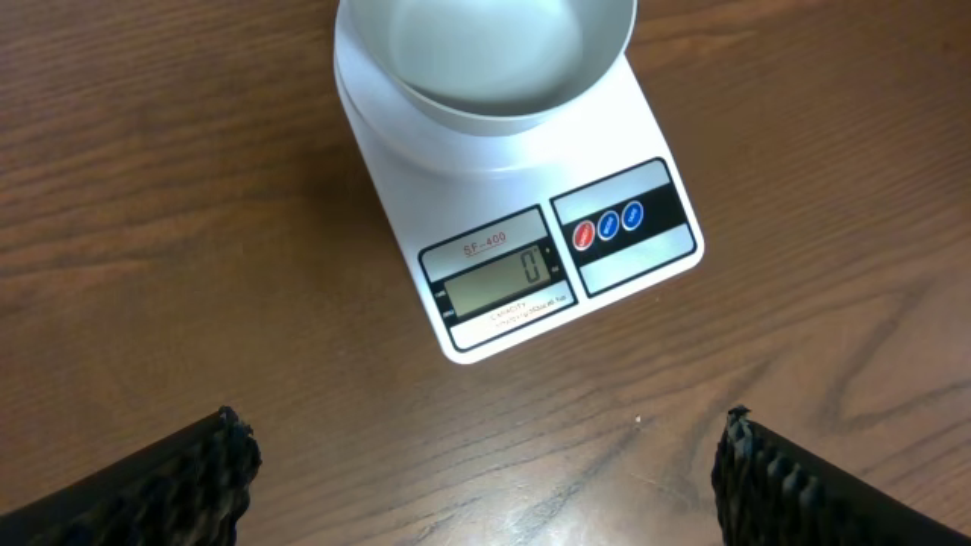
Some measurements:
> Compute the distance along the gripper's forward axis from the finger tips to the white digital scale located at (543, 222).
about 16.9 centimetres
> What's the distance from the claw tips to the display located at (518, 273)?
about 15.9 centimetres
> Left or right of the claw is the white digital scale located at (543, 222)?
right
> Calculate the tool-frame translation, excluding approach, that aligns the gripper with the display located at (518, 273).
right by 1.5 centimetres, down by 3.8 centimetres
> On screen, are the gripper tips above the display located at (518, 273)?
no
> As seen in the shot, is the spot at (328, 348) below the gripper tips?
no
